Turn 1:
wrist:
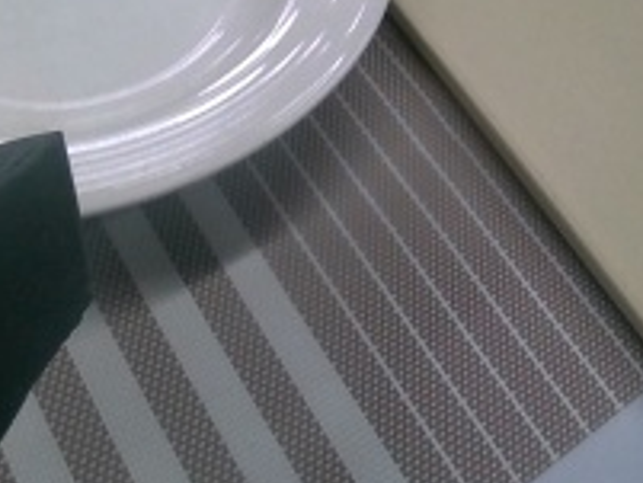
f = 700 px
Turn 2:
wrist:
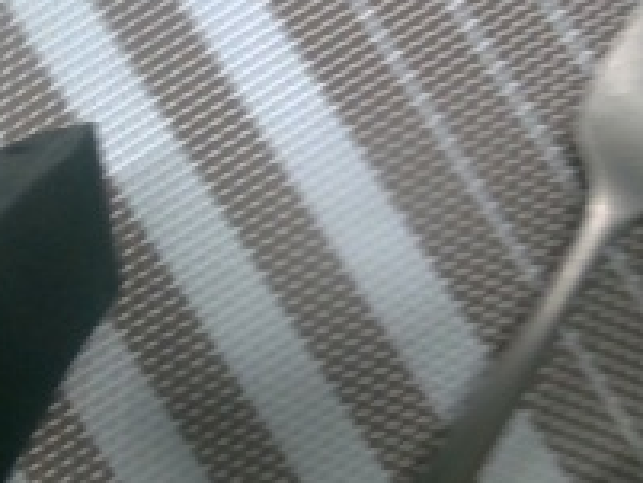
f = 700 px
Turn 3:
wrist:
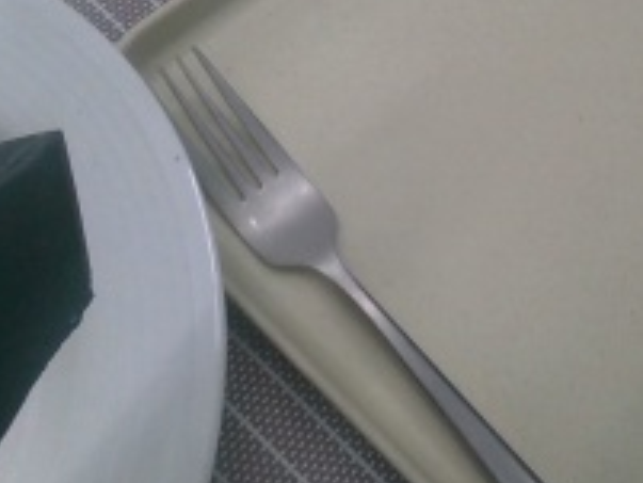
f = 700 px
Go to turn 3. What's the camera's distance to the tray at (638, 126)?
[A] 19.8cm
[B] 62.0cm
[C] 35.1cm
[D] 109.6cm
A
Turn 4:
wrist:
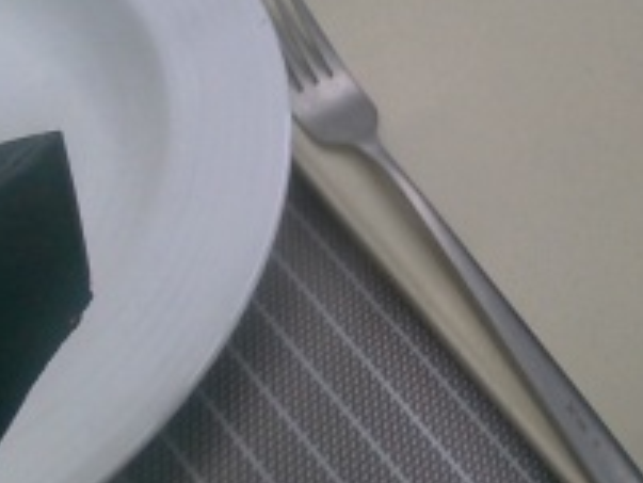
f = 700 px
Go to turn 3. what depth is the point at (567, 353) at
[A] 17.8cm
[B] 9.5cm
A
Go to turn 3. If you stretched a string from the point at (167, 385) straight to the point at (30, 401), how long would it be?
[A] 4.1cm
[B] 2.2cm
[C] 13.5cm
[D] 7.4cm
A
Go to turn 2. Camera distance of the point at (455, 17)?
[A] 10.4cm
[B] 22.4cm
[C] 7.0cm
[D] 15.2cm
A
